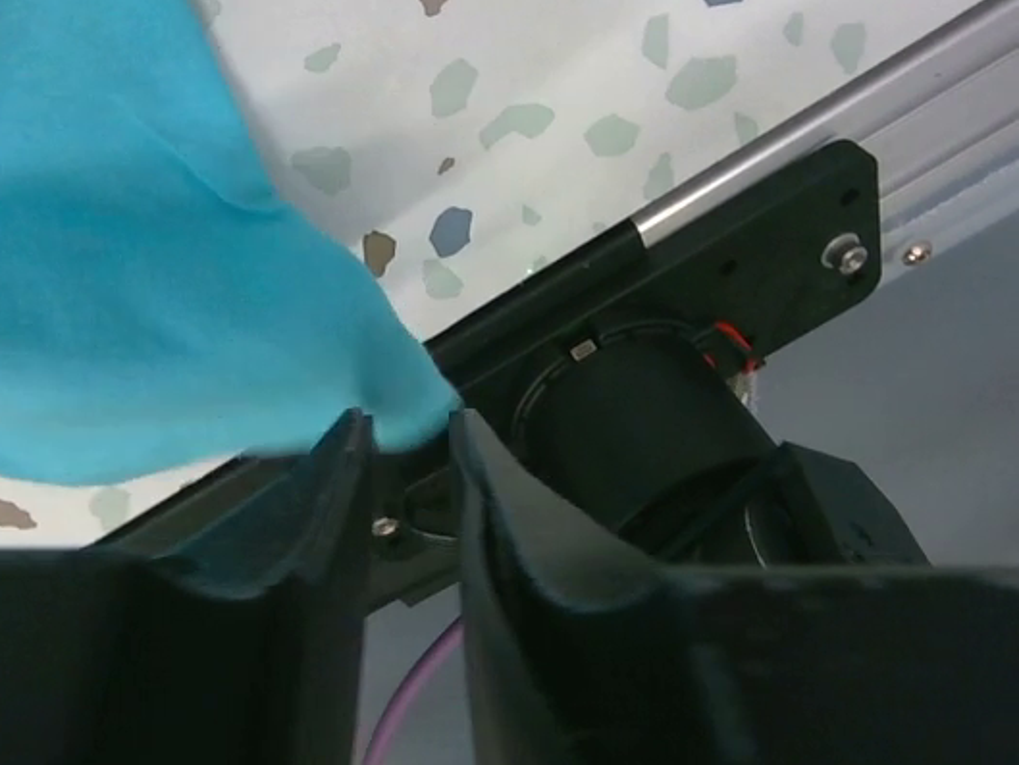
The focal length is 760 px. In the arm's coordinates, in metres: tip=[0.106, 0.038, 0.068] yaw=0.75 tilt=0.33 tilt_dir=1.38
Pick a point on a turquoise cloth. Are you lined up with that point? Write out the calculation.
Turquoise cloth: pixel (52, 276)
Where the gripper would land: (362, 294)
Offset right in the picture ≈ -0.068 m
Offset up in the picture ≈ 0.010 m
Picture right, in the arm's axes = (cos(yaw), sin(yaw)) = (cos(0.75), sin(0.75)) = (0.732, 0.682)
Picture up, in the arm's axes = (-sin(yaw), cos(yaw)) = (-0.682, 0.732)
Move = offset right * picture right + offset up * picture up = -0.068 * (0.732, 0.682) + 0.010 * (-0.682, 0.732) = (-0.057, -0.039) m
Target = tip + move = (0.106, 0.038) + (-0.057, -0.039) = (0.049, -0.001) m
Length of the move = sqrt((-0.057)^2 + (-0.039)^2) = 0.069 m
Lined up (within 0.02 m)? 0.069 >= 0.02, so no
